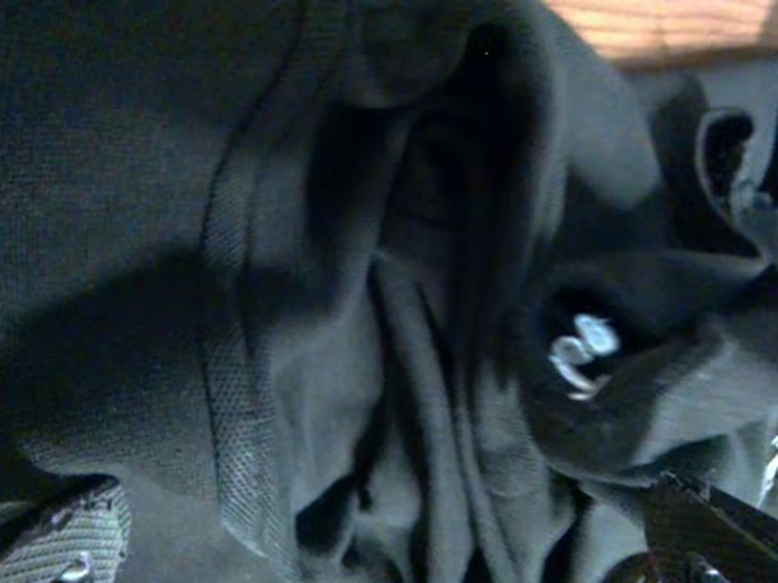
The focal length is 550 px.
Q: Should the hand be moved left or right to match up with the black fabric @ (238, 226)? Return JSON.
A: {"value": "left"}
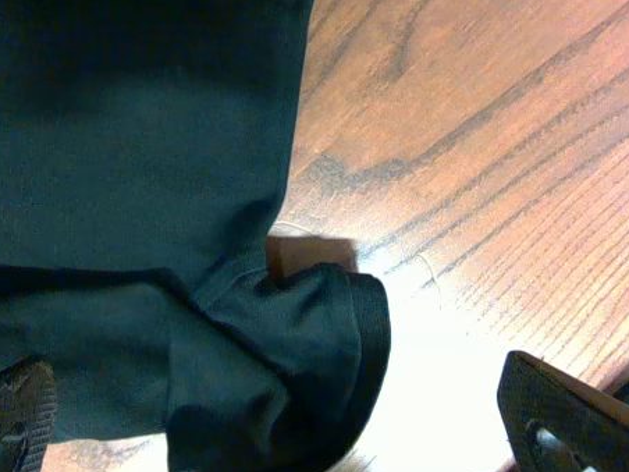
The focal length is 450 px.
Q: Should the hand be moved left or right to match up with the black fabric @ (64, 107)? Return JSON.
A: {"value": "left"}
